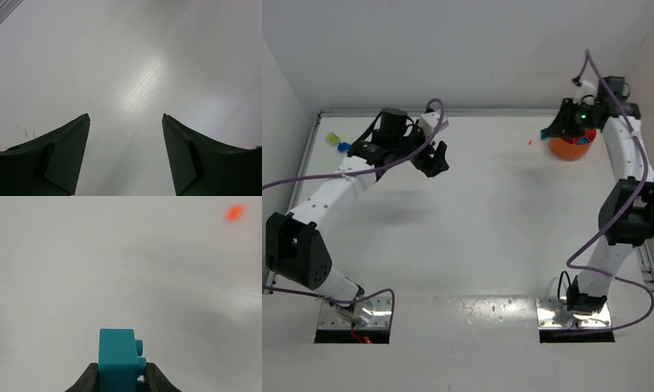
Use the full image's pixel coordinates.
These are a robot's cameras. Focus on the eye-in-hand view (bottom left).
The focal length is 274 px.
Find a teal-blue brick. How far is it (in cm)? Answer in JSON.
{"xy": [118, 377], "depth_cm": 13.2}
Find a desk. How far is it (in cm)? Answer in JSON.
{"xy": [108, 269], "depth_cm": 39.8}
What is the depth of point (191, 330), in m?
0.35
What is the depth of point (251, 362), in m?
0.32
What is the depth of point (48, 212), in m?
0.45
